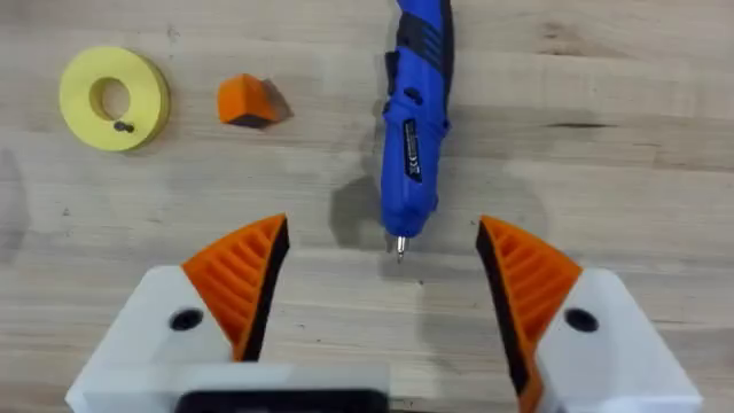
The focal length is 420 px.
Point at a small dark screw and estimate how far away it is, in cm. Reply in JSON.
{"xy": [123, 126], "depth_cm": 35.5}
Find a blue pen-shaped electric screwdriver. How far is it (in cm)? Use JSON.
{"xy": [419, 63], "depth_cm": 32.6}
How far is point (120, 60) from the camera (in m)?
0.35
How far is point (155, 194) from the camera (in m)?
0.39
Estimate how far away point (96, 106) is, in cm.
36.6
